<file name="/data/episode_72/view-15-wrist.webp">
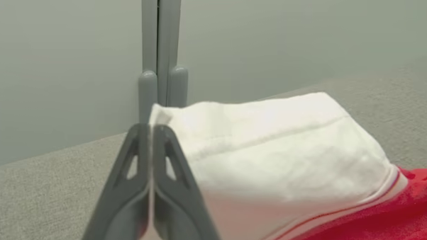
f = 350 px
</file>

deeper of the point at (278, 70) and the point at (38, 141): point at (278, 70)
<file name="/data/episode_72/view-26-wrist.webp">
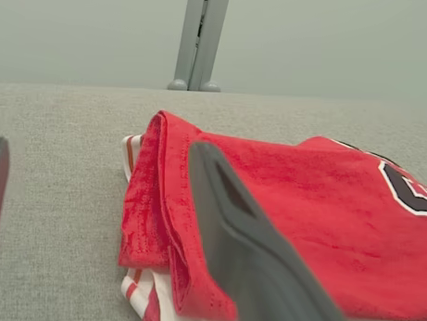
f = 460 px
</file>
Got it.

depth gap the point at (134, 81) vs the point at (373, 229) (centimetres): 58.3
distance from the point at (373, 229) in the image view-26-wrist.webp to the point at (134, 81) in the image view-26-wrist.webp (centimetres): 66.0
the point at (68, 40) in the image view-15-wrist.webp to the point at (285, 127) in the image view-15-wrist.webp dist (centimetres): 48.4
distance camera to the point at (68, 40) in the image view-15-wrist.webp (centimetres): 54.6
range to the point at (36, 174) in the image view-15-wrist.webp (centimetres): 26.6
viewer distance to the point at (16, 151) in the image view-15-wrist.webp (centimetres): 60.3
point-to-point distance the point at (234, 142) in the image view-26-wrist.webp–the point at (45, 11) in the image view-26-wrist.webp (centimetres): 58.8
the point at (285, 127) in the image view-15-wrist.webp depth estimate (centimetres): 17.0
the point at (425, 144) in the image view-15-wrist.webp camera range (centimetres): 36.9
